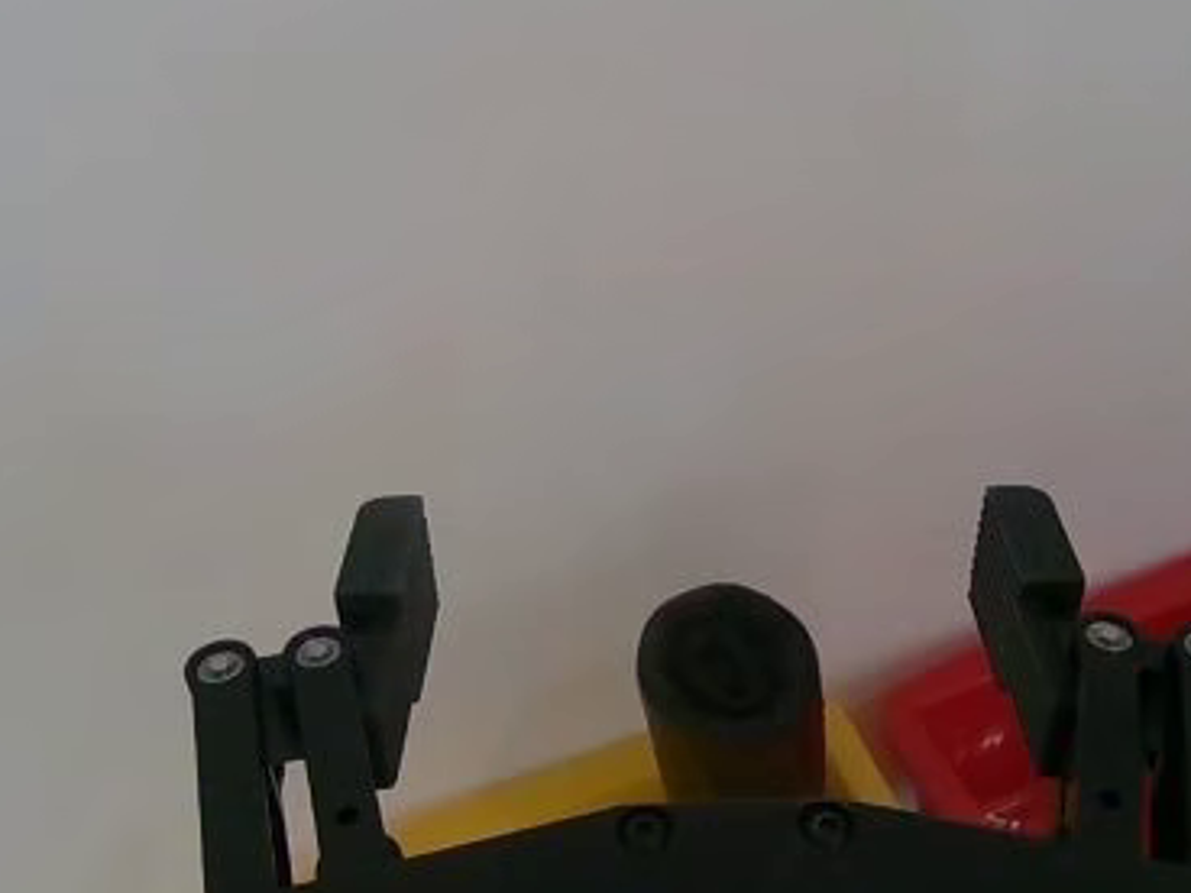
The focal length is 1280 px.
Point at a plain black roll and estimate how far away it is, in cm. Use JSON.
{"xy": [729, 671], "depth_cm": 29.7}
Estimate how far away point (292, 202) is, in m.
0.264
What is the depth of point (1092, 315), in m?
0.352
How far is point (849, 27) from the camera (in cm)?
28.1
